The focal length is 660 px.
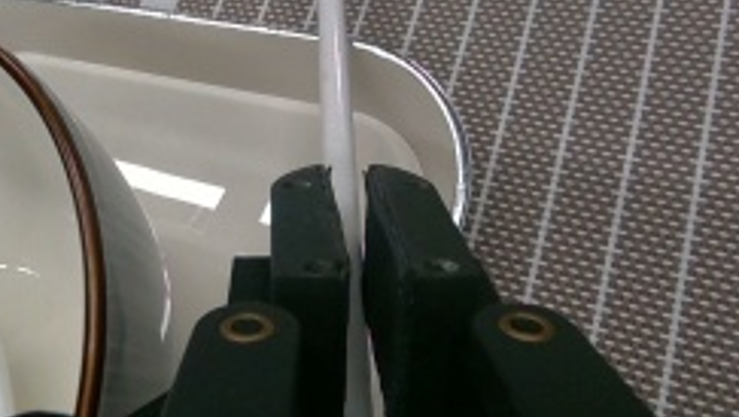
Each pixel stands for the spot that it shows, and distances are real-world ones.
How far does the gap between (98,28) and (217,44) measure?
3.3cm

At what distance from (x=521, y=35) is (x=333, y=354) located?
0.320 ft

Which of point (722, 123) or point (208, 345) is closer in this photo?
point (208, 345)

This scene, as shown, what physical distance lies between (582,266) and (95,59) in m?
0.123

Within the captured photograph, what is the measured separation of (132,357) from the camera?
2.62 inches

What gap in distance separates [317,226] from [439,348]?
0.074 ft

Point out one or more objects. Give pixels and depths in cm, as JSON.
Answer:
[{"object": "single white chopstick", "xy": [333, 1], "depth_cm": 12.5}, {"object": "square plate", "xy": [260, 123], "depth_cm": 14.9}]

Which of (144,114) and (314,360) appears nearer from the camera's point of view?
(314,360)

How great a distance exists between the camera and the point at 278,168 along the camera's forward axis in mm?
146

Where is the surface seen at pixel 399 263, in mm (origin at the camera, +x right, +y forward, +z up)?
(3, 81, -7)

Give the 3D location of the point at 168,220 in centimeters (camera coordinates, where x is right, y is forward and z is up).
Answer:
(-4.6, 14.6, -0.3)

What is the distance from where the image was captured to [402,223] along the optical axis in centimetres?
8.9

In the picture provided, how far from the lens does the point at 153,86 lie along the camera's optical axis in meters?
0.157

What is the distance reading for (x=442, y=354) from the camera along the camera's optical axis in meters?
0.080

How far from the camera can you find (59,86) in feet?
0.533

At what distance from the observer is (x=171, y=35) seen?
145 mm

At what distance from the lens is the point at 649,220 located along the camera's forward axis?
0.134 metres

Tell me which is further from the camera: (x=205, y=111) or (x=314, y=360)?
(x=205, y=111)
